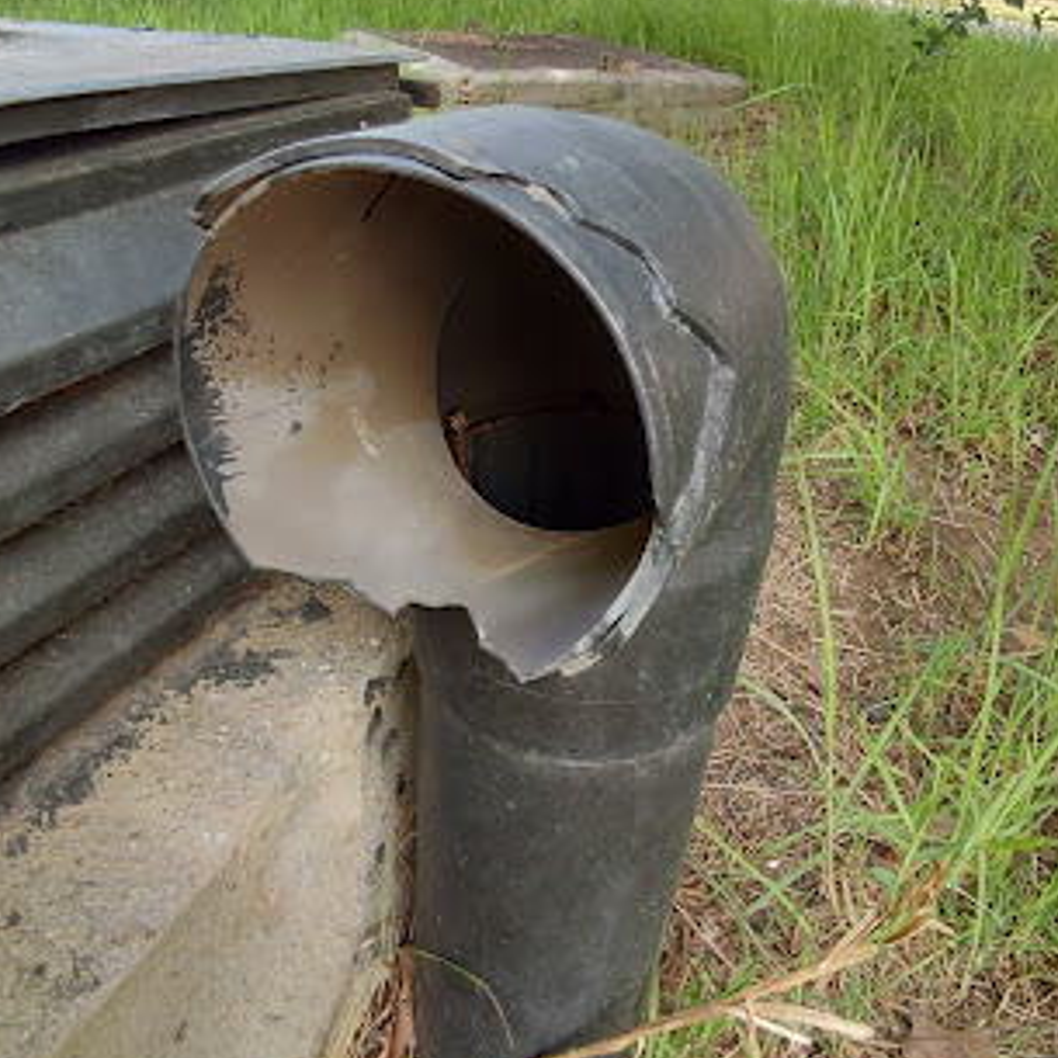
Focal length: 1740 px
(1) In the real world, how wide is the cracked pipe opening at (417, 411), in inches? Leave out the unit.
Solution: 8.8
